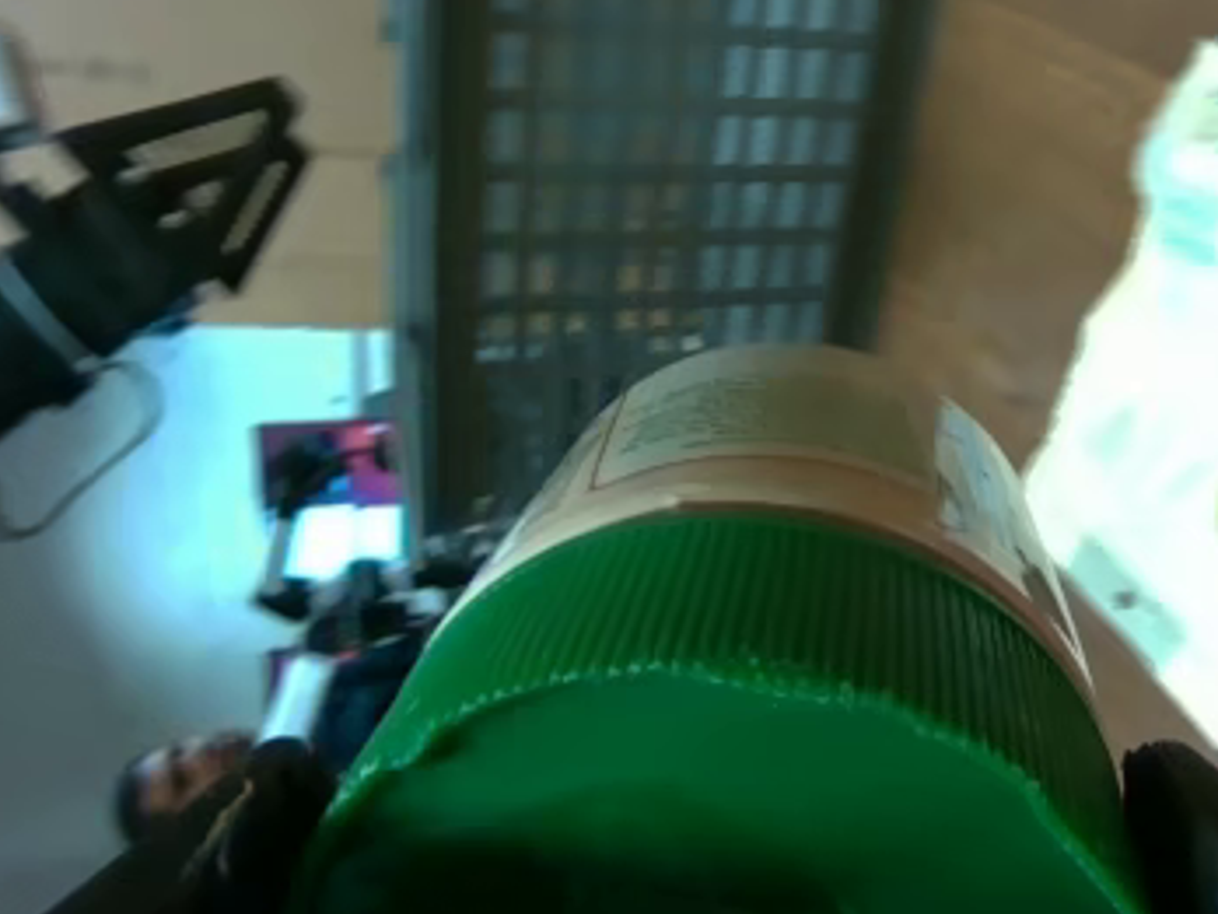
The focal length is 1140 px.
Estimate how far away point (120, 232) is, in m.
0.43
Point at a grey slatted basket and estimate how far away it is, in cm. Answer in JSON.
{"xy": [663, 8], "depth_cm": 55.5}
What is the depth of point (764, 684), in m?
0.07
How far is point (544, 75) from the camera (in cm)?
54.1
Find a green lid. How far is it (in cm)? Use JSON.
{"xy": [733, 789], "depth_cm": 7.4}
